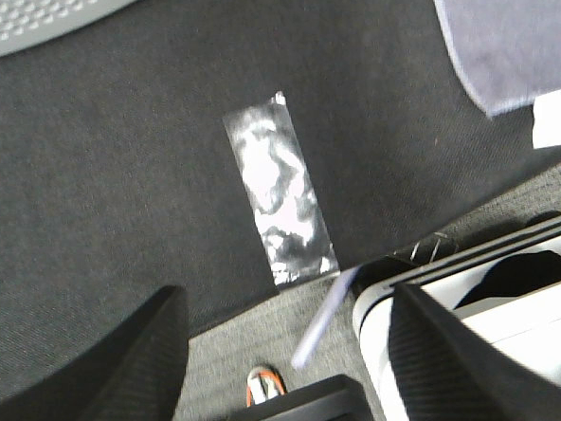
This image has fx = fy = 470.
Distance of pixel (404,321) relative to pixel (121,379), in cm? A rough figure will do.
6 centimetres

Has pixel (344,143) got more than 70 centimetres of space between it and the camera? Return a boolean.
false

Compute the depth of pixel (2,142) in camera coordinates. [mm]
332 millimetres

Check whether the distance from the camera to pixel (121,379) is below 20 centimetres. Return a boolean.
true

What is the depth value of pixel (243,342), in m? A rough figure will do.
1.05 metres

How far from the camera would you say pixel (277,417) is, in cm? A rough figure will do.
29 centimetres

